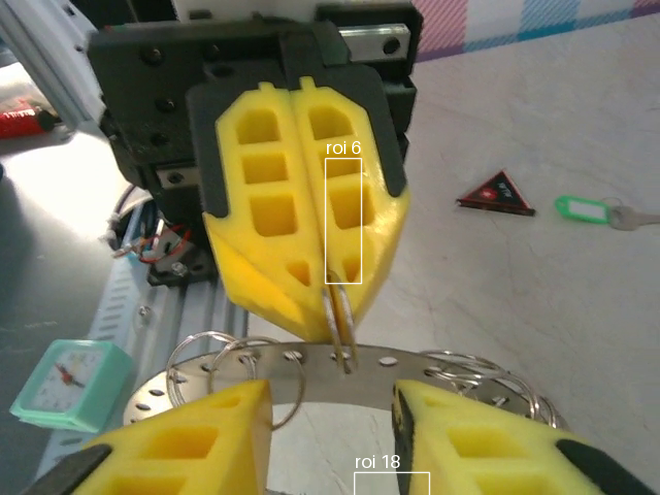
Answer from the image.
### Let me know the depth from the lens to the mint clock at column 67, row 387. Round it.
It's roughly 30 cm from the lens.

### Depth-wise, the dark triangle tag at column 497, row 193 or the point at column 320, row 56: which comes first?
It looks like the point at column 320, row 56 is nearer.

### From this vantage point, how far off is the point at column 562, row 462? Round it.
6 cm, roughly.

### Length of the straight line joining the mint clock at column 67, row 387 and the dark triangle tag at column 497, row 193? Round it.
Just about 40 cm.

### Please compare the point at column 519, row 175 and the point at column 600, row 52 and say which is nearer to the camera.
The point at column 519, row 175 is closest.

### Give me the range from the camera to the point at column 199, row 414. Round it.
Depth: 7 cm.

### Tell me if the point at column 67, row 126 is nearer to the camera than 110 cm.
yes

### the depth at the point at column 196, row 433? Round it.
Depth: 7 cm.

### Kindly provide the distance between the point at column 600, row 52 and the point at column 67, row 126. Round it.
Roughly 80 cm.

